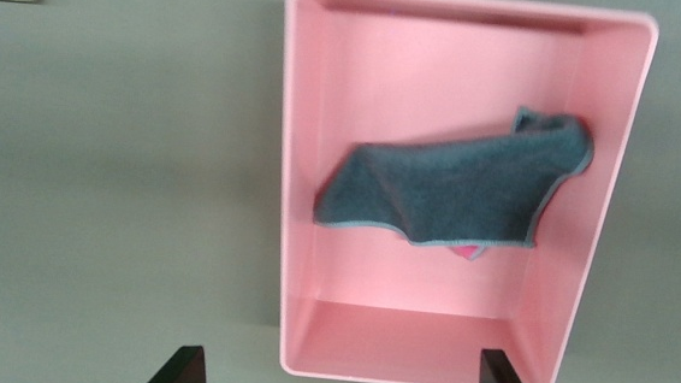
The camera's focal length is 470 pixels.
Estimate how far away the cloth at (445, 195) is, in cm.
41.9
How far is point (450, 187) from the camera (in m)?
0.426
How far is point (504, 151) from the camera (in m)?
0.397
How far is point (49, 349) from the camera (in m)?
0.540
